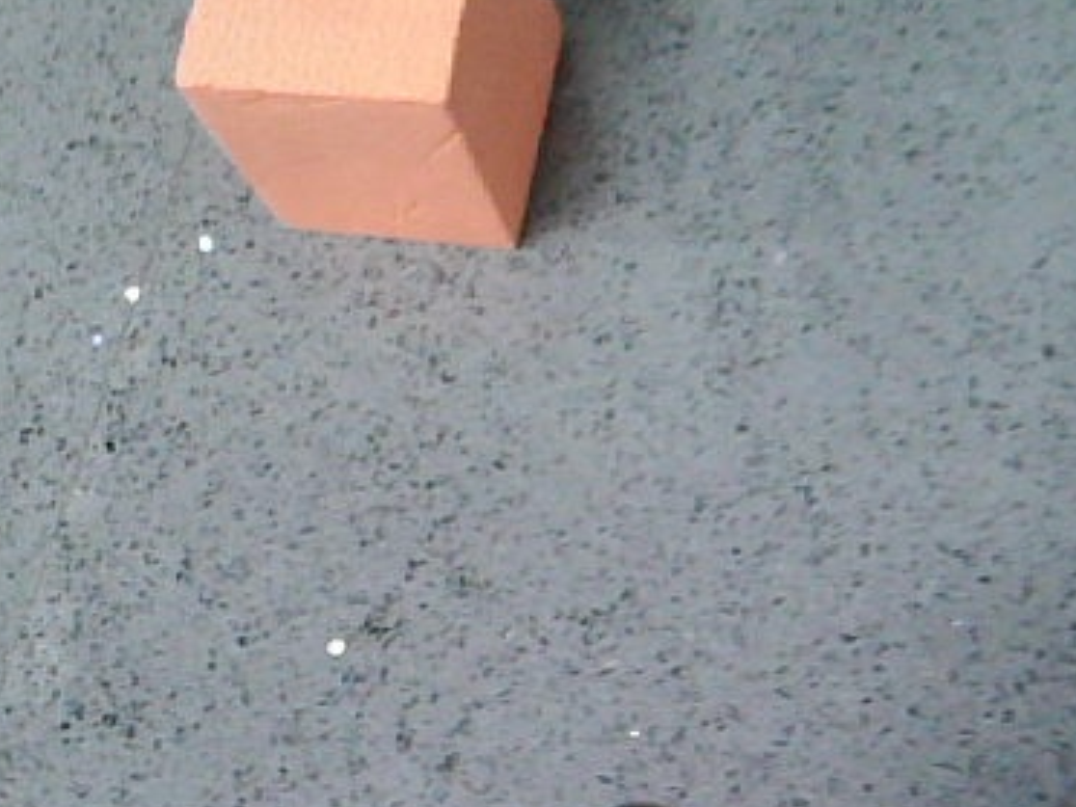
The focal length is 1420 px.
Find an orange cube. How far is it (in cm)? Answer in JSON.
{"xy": [374, 36], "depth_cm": 28.7}
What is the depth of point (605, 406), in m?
0.324
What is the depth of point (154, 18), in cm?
37.6
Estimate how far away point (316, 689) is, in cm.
31.8
